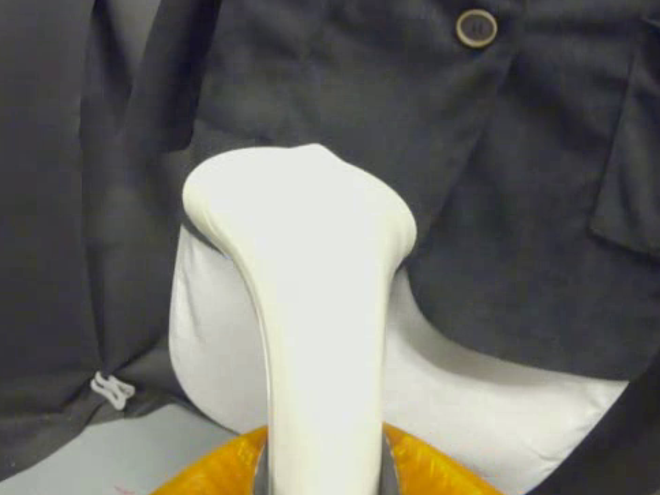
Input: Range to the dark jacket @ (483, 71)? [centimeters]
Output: 20.9 cm.
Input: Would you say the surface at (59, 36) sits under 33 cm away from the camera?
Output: No.
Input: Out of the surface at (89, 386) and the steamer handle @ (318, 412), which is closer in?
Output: The steamer handle @ (318, 412).
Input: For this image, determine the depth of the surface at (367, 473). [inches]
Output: 4.0 in.
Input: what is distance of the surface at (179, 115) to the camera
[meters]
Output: 0.301 m.
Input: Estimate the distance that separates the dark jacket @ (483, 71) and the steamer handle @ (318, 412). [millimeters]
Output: 206 mm.
